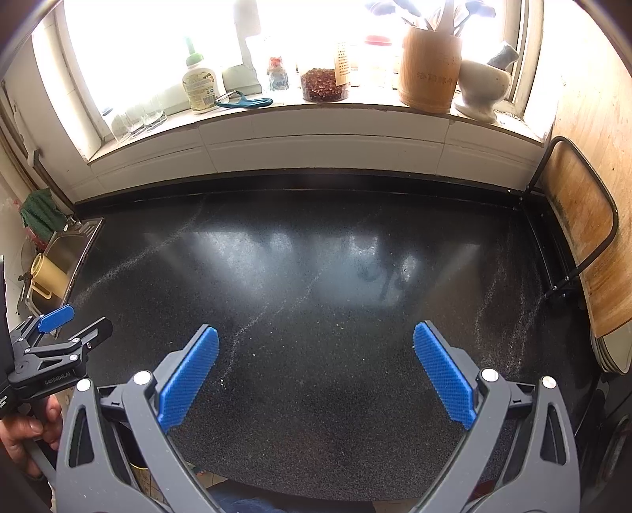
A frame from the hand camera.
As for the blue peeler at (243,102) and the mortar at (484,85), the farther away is the blue peeler.
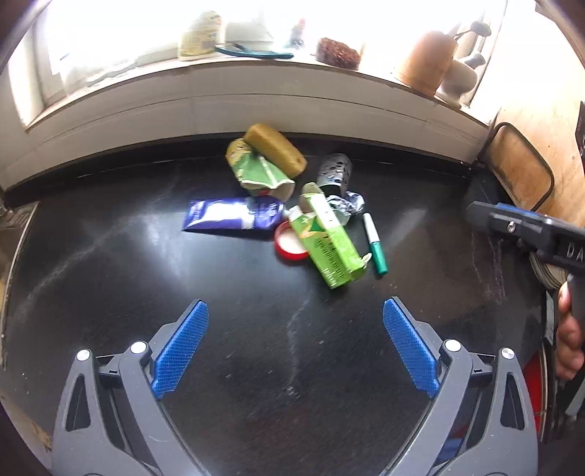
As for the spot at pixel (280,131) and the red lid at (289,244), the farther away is the spot at pixel (280,131).
